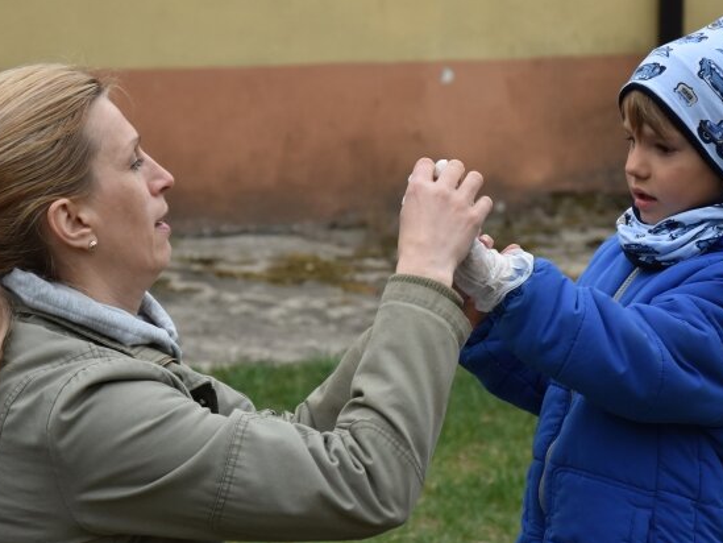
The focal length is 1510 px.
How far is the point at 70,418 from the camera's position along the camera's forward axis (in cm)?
209

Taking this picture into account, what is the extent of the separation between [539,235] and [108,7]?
3.15 meters

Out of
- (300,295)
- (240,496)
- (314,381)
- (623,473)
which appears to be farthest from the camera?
(300,295)

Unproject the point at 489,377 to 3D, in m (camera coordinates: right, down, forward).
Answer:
(0.25, 0.21, 2.95)

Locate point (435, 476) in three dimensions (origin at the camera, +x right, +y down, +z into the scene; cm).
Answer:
(27, 76, 560)

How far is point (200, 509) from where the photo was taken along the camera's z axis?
2091mm

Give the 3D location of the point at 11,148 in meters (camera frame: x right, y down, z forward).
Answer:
(-0.51, -0.18, 2.23)

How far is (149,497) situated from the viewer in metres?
2.09

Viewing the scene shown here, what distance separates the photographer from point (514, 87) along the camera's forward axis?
10138 millimetres

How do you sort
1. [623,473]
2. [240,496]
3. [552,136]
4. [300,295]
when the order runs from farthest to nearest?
[552,136]
[300,295]
[623,473]
[240,496]

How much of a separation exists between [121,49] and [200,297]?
208 cm

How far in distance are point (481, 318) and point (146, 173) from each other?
668 mm

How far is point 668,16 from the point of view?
32.8ft

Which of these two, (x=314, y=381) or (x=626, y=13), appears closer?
(x=314, y=381)

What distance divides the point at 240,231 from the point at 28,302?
7733 mm

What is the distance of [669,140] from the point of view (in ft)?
8.85

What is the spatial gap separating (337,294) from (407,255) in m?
6.40

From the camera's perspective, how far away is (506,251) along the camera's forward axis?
8.37 feet

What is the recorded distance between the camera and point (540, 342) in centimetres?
241

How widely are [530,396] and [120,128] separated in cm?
106

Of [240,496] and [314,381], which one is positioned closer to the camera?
[240,496]

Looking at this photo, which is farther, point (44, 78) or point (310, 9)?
point (310, 9)

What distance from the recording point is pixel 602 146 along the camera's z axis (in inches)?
405
